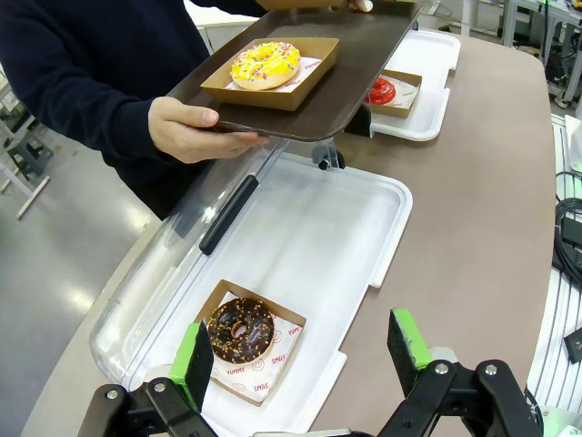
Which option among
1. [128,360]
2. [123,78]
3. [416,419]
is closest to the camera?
[416,419]

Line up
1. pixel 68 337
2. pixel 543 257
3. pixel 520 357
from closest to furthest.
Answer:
pixel 520 357 < pixel 543 257 < pixel 68 337

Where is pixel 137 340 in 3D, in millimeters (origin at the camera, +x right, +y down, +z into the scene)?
(-149, 115, 286)

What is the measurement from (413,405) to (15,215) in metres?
3.433

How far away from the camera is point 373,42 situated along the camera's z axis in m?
0.382

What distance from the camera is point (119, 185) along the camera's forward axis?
2.126m

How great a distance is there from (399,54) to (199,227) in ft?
2.301

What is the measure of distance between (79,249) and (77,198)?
53.4 cm

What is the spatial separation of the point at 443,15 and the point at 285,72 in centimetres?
301.9

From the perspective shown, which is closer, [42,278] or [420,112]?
[420,112]

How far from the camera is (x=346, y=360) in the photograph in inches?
15.76

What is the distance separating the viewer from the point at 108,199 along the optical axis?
2.069 meters

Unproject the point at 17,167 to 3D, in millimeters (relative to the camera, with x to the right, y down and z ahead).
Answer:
(-2789, -575, 2513)

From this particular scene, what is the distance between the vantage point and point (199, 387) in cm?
11.0

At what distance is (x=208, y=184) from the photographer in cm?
38.0

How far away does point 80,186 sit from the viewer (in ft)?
7.368

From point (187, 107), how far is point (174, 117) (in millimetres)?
19

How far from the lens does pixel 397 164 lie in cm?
55.6

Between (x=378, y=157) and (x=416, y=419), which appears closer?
(x=416, y=419)

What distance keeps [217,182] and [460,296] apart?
357mm

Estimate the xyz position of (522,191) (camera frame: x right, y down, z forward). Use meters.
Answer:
(0.406, -0.055, 0.472)

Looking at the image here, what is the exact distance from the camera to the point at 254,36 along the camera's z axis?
47.1cm

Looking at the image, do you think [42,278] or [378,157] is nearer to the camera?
[378,157]
